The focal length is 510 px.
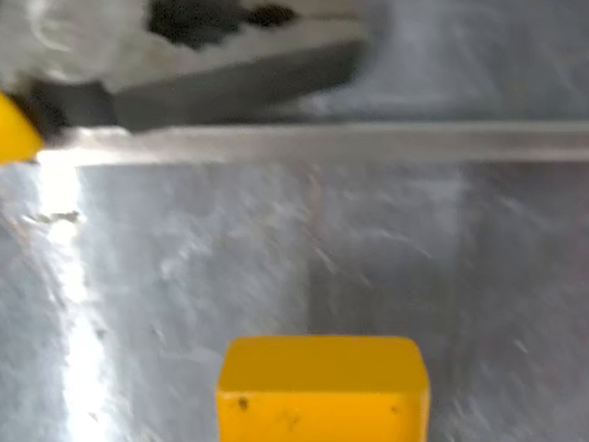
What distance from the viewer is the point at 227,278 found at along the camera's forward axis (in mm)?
106

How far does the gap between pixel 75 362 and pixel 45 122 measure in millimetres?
53

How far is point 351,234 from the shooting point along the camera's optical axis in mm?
105

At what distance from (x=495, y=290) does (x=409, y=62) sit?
4.9 cm

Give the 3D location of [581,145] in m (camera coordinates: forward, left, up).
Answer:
(0.092, -0.053, 0.013)

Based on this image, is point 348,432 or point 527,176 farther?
point 527,176

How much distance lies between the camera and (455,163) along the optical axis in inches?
4.04

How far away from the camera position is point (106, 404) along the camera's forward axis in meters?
0.11

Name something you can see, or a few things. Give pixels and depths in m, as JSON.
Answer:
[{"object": "yellow block", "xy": [322, 440], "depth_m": 0.069}, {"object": "thin wrench", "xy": [448, 144], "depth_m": 0.091}]

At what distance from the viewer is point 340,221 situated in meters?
0.10

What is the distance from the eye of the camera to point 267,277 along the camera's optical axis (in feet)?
0.35

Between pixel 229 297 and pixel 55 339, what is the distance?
0.04 metres

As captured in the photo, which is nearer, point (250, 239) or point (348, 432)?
point (348, 432)

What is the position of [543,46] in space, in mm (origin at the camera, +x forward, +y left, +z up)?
(98, -48, 31)

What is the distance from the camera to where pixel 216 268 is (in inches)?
4.15

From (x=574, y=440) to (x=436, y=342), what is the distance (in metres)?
0.05

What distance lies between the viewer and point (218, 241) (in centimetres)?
10.4
